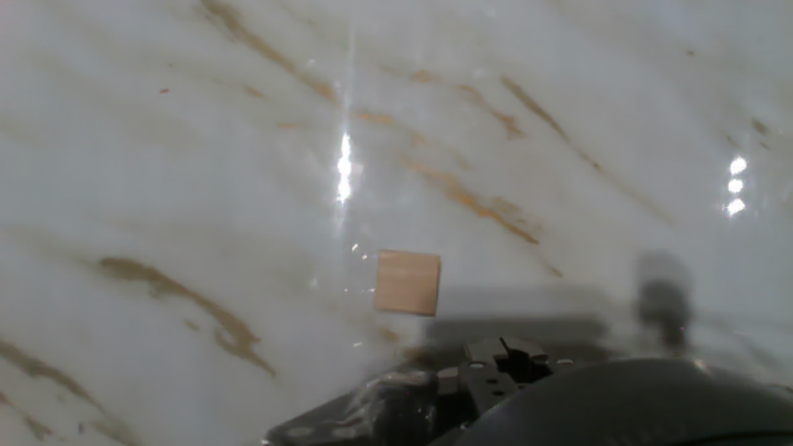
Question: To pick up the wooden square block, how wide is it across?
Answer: Around 29 mm

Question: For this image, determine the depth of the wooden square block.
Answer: Around 273 mm

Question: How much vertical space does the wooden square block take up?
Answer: Around 29 mm

